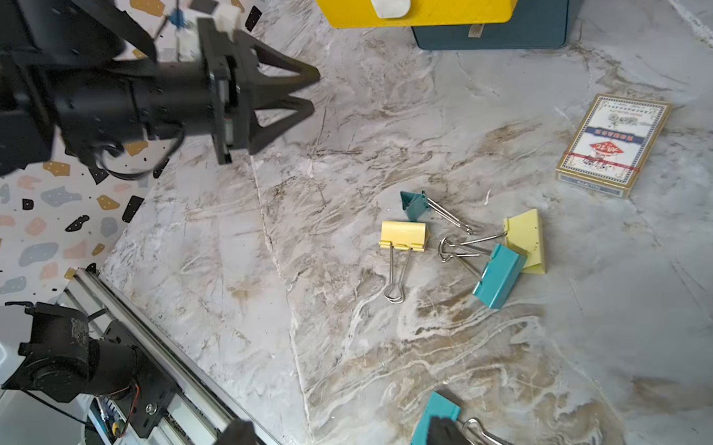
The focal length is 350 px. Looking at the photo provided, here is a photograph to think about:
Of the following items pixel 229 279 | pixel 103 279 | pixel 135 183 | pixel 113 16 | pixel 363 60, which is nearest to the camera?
pixel 113 16

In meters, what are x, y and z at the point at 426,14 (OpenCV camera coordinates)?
(0.057, -0.160, 0.301)

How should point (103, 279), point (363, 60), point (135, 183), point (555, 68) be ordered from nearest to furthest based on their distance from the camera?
1. point (555, 68)
2. point (363, 60)
3. point (103, 279)
4. point (135, 183)

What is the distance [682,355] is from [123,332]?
0.66 metres

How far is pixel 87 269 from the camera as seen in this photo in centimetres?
68.5

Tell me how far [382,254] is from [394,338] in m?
0.09

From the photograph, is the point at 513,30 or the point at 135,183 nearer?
the point at 513,30

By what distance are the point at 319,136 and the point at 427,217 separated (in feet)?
0.74

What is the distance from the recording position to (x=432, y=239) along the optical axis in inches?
15.05

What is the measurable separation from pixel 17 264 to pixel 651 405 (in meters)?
0.89

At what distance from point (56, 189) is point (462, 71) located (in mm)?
714

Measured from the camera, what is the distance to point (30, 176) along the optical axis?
0.59 m

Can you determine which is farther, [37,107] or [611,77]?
[611,77]

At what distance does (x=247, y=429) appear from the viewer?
0.09 meters

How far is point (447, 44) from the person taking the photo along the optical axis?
0.49 meters

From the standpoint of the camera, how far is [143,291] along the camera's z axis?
1.836 ft

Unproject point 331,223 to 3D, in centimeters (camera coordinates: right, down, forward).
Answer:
(-3.3, 0.1, 45.3)

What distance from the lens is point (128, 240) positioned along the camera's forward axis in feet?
2.12

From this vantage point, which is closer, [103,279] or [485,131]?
[485,131]

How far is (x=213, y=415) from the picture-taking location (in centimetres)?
40.3

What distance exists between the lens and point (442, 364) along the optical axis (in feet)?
1.06

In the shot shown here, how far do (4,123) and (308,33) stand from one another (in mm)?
548

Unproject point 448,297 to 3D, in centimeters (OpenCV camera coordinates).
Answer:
(8.9, 6.9, 34.9)
